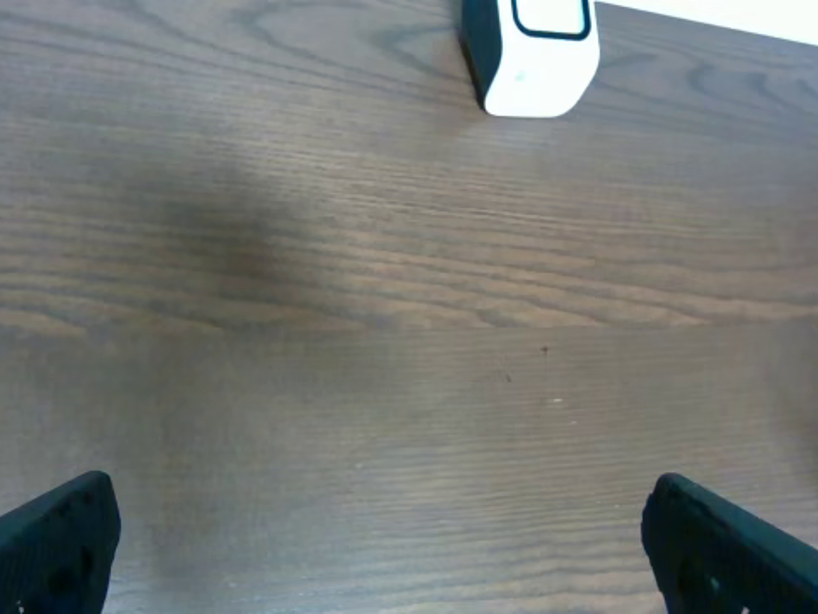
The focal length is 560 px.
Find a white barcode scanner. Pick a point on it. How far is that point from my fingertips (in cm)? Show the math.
Where the fingertips would meet: pixel (375, 504), depth ≈ 9.5 cm
White barcode scanner: pixel (530, 36), depth ≈ 40.5 cm
Forward = object depth - fingertip depth = 40.5 - 9.5 = 31.0 cm
Right of the fingertips ≈ 11.1 cm
Down from the fingertips ≈ -23.3 cm
Straight-line distance = sqrt(forward^2 + right^2 + down^2) = sqrt(31.0^2 + 11.1^2 + (-23.3)^2) = 40.3 cm
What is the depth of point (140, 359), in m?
0.31
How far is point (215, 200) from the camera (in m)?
0.35
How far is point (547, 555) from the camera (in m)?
0.33
